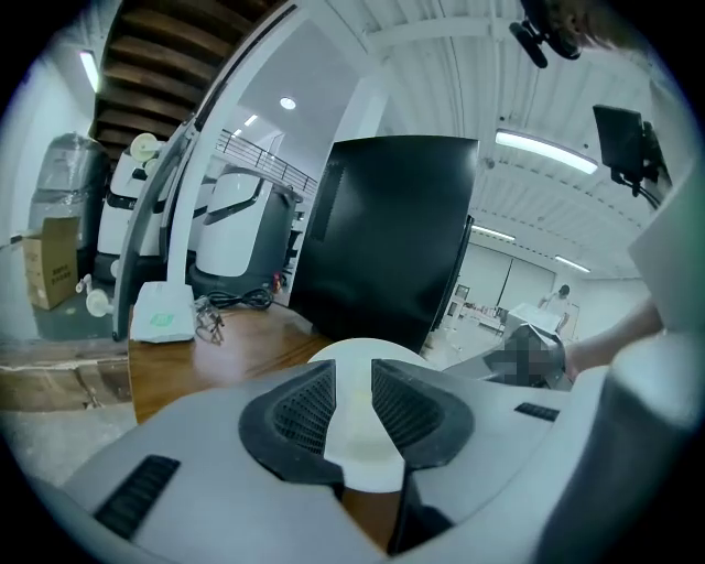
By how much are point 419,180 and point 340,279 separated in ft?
0.904

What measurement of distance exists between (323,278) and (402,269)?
196 mm

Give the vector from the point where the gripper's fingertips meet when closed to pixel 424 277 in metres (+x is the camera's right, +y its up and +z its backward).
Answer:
(0.126, 0.059, -0.186)

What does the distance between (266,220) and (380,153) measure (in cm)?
123.5

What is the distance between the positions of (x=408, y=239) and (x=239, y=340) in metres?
0.396

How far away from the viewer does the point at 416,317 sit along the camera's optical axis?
29.6 cm

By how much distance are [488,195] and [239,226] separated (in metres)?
4.622

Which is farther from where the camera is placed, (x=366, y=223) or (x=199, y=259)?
(x=199, y=259)

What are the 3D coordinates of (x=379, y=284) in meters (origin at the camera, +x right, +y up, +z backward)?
(0.056, -0.009, -0.341)

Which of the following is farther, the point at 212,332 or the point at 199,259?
the point at 199,259

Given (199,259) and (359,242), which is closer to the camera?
(359,242)

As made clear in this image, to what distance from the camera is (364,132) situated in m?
1.215

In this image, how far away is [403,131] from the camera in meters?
1.917

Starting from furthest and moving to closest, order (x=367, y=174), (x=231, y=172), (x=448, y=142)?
1. (x=231, y=172)
2. (x=367, y=174)
3. (x=448, y=142)

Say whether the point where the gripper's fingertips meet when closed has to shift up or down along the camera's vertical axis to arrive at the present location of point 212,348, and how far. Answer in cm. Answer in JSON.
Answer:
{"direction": "down", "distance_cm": 7.2}

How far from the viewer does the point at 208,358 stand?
21.8 cm

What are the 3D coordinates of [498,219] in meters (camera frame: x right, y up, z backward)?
(3.951, 1.640, -3.544)

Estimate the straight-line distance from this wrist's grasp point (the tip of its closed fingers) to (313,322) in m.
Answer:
0.339

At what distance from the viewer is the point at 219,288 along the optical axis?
1115 millimetres

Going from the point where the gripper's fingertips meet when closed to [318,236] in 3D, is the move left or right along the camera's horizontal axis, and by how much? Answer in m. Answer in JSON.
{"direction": "left", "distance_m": 0.096}

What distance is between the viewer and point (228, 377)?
0.201 meters

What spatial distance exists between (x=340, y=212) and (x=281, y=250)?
4.222ft

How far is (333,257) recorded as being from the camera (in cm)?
40.3

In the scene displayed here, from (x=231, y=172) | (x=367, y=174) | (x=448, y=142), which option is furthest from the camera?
(x=231, y=172)

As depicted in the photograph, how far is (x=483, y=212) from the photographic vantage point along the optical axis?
3682 mm

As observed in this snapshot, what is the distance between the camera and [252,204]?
44.50 inches

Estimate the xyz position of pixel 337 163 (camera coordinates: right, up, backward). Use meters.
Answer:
(-0.040, 0.316, -0.399)
